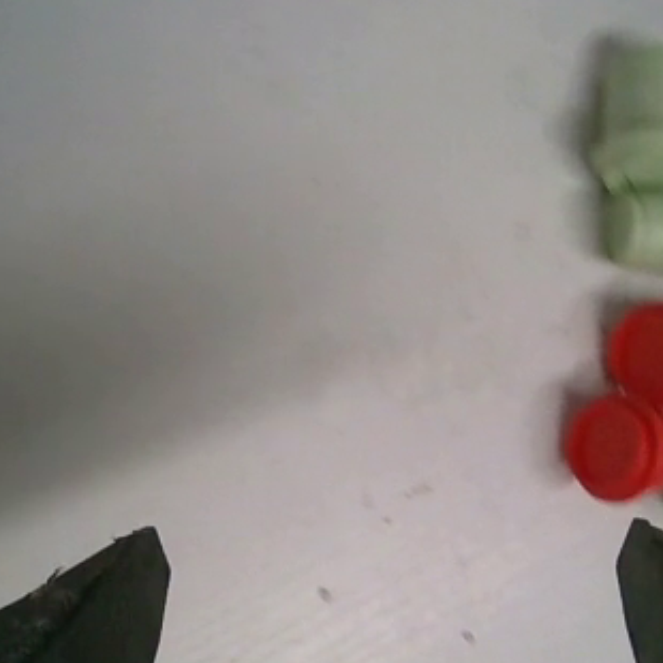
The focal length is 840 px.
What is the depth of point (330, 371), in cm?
26.3
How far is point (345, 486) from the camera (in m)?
0.264
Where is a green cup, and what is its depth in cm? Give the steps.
Pixel: (649, 144)
Edges: (650, 43), (650, 189)
Size in pixels = 189 - 43 = 146 px
Physical size: about 4.8 cm
Distance = focal length * physical size / size in pixels = 840 * 4.8 / 146 = 27.6 cm
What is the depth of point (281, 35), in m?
0.257
